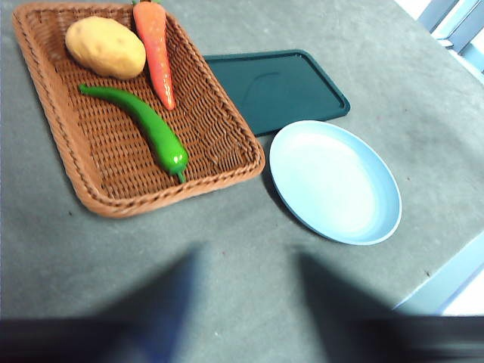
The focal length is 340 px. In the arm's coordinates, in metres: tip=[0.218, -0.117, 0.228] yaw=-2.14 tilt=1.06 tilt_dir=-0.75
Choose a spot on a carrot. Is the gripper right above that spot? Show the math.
Carrot: pixel (155, 50)
Going straight down, the gripper lands: below the picture
Offset right in the picture ≈ -0.077 m
Offset up in the picture ≈ 0.343 m
Picture right, in the arm's axes = (cos(yaw), sin(yaw)) = (cos(-2.14), sin(-2.14)) = (-0.539, -0.842)
Picture up, in the arm's axes = (-sin(yaw), cos(yaw)) = (0.842, -0.539)
Move = offset right · picture right + offset up · picture up = -0.077 · (-0.539, -0.842) + 0.343 · (0.842, -0.539) = (0.330, -0.120) m
New position = tip + move = (0.218, -0.117) + (0.330, -0.120) = (0.548, -0.237) m
Length of the move = √(0.330² + (-0.120)²) = 0.351 m
Lined up (within 0.02 m)? 0.351 ≥ 0.02, so no
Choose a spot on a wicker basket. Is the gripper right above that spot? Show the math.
Wicker basket: pixel (56, 134)
Going straight down, the gripper lands: below the picture
Offset right in the picture ≈ -0.138 m
Offset up in the picture ≈ 0.173 m
Picture right, in the arm's axes = (cos(yaw), sin(yaw)) = (cos(-2.14), sin(-2.14)) = (-0.539, -0.842)
Picture up, in the arm's axes = (-sin(yaw), cos(yaw)) = (0.842, -0.539)
Move = offset right · picture right + offset up · picture up = -0.138 · (-0.539, -0.842) + 0.173 · (0.842, -0.539) = (0.220, 0.023) m
New position = tip + move = (0.218, -0.117) + (0.220, 0.023) = (0.438, -0.094) m
Length of the move = √(0.220² + 0.023²) = 0.221 m
Lined up (within 0.02 m)? 0.221 ≥ 0.02, so no
